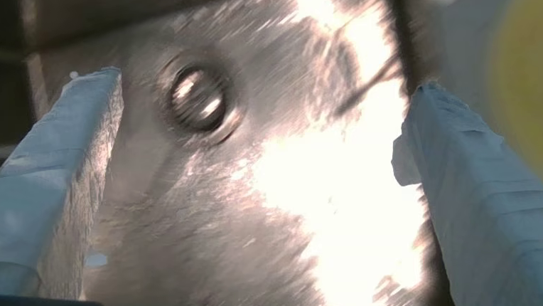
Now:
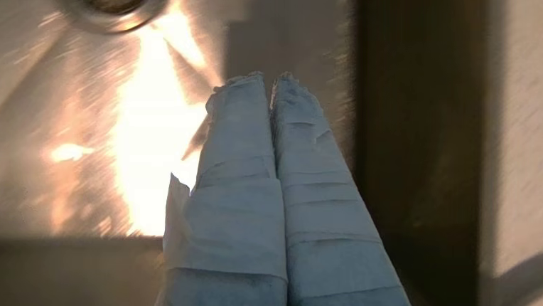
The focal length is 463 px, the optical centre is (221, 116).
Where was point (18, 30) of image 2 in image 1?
[141, 156]
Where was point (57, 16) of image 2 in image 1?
[166, 140]
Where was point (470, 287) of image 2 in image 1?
out of view
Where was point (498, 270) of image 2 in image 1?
out of view
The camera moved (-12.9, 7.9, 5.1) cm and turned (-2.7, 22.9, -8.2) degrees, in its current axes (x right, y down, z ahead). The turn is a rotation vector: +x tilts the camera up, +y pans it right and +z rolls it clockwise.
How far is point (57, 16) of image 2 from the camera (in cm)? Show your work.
Match in image 1: (166, 140)
Lens distortion: small
Corrected for the turn = (166, 140) rotated by (2.7, -22.9, 8.2) degrees = (-44, 96)
Disparity in x = -44 − 57 = -101 px
Pixels from centre = -44 − 221 = -265 px
Depth = (focal length × move right − pixels from centre × move ahead) / disparity = (463 × (-12.9) − (-265) × 5.1) / (-101) = (-5972.7 − (-1351.5)) / (-101) = -4621.2 / (-101) = 45.8 cm
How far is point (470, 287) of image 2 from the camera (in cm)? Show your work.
Match in image 1: out of view, so can't triangulate
Depth by eye ≈ 26.0 cm
